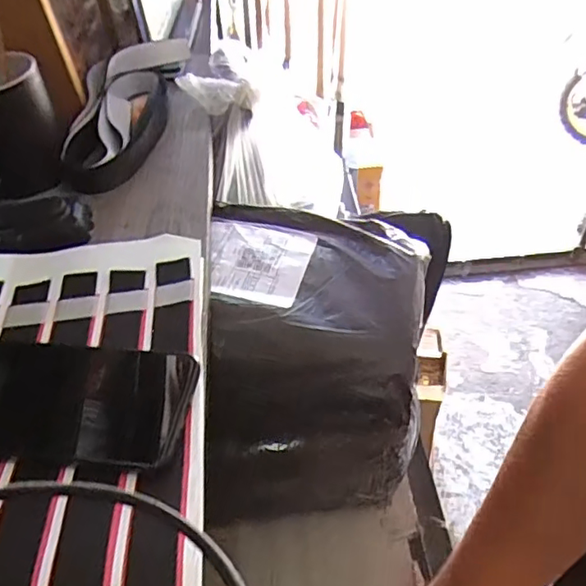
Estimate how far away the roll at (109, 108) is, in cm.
59.5
